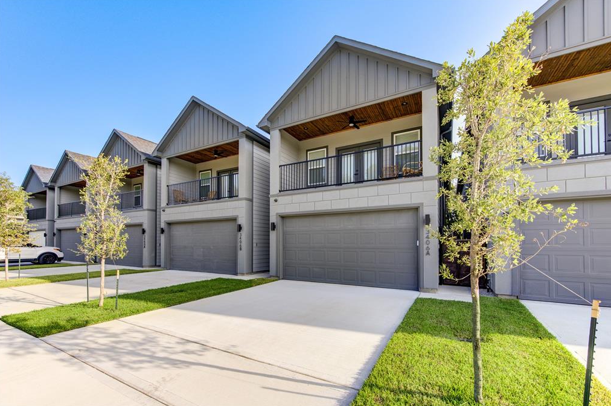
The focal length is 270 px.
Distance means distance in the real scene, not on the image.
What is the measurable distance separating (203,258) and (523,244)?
11.8 m

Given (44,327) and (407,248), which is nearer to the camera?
(44,327)

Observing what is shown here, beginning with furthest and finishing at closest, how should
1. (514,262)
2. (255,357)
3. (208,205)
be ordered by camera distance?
(208,205) > (255,357) > (514,262)

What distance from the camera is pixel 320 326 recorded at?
472 cm

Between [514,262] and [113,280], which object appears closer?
[514,262]

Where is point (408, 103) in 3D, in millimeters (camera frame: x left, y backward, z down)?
(-3364, -8703, -3262)

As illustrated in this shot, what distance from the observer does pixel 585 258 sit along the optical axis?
596 cm

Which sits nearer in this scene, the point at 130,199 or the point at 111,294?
the point at 111,294

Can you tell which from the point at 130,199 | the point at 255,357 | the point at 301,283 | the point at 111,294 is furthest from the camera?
the point at 130,199

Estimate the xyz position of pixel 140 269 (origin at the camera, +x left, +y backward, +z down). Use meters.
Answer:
(8.02, -12.98, 3.25)

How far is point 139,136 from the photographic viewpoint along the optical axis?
1770cm

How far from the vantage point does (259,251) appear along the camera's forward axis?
38.7 feet

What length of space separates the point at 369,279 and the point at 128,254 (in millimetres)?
13824

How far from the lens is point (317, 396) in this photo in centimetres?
266

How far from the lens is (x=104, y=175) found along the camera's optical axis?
6219mm

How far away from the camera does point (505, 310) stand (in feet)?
17.9

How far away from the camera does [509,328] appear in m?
4.40

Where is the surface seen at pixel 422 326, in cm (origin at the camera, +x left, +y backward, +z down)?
(-199, -452, 209)

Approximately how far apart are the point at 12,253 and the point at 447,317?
21.3 m

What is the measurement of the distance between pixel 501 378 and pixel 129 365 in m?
4.28

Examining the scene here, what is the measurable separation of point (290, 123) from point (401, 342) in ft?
27.5

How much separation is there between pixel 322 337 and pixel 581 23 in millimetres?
9083

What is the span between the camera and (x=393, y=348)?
11.9 ft
